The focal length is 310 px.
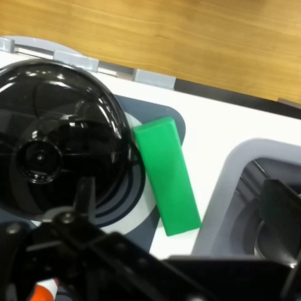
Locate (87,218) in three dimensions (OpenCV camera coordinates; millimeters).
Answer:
(-25, 27, 121)

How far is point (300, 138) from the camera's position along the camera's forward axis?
24.6 cm

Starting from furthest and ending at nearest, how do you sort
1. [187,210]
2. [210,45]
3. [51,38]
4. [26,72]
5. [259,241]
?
[210,45]
[51,38]
[259,241]
[187,210]
[26,72]

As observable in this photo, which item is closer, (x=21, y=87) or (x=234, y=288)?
(x=234, y=288)

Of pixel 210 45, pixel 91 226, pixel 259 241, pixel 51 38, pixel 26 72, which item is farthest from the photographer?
pixel 210 45

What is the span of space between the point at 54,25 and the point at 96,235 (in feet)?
2.170

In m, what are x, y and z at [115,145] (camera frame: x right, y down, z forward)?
(-0.025, -0.004, 0.215)

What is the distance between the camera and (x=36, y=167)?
202 mm

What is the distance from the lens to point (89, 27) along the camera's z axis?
66.7cm

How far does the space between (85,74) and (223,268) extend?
151 mm

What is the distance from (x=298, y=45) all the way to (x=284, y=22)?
0.066m

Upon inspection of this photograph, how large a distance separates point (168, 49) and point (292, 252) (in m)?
0.634

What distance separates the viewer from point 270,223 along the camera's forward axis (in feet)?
0.517

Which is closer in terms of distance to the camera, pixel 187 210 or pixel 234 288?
pixel 234 288

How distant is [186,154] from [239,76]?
58.1 centimetres

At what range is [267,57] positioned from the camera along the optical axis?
0.752 m

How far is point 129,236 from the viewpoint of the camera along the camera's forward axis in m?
0.260

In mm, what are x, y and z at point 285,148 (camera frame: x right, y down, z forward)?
(101, -2, 244)

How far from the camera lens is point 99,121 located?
0.208m

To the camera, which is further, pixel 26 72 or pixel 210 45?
pixel 210 45

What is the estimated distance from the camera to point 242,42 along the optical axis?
73.0 centimetres

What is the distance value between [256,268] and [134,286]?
1.54 inches

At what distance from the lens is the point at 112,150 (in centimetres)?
21.6
